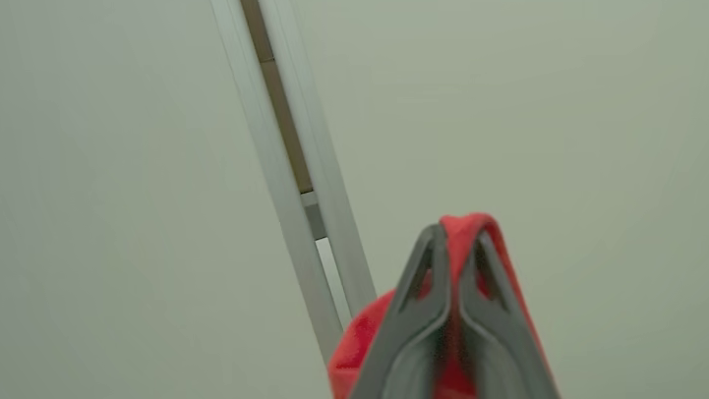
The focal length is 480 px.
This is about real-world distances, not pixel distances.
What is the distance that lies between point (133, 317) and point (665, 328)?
2.540ft

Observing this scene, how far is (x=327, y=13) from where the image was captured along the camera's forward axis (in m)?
0.62

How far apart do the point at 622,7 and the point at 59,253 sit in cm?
85.9

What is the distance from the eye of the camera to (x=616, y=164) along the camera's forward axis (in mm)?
716

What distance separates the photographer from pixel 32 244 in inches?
21.33

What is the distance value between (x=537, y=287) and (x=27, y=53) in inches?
26.55

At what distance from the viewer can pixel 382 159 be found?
628mm

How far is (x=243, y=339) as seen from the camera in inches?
22.95

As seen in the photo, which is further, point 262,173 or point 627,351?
point 627,351

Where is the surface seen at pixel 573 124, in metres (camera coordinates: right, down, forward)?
(0.337, -0.118, 0.701)

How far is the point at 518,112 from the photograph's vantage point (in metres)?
0.68

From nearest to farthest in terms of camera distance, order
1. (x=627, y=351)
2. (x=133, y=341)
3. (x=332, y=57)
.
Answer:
(x=133, y=341) → (x=332, y=57) → (x=627, y=351)

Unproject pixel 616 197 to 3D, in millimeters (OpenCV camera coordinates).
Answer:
(417, -5, 712)

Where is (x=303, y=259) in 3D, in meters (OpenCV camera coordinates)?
(-0.061, 0.074, 0.607)

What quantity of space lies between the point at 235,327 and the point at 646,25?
2.592 feet

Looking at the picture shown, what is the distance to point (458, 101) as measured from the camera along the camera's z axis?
65.9cm

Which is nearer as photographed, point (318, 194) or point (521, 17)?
point (318, 194)

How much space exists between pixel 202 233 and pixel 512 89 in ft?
1.51

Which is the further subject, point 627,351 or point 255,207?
point 627,351

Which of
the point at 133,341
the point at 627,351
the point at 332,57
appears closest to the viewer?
the point at 133,341

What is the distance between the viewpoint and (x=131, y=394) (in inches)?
21.72

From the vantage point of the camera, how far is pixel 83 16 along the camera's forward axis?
22.38 inches

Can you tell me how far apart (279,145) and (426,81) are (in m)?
0.21
